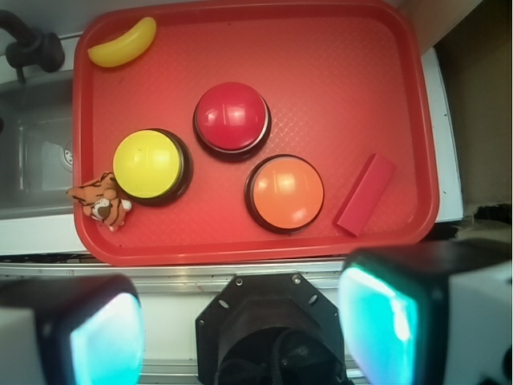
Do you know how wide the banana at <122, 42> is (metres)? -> Somewhere near 0.031 metres.
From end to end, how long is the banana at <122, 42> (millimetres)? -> Looks like 89 millimetres.
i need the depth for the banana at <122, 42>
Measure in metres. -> Somewhere near 0.314 metres.
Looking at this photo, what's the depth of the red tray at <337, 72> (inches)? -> About 13.2 inches from the camera.
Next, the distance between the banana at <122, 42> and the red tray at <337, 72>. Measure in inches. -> Roughly 10.8 inches.
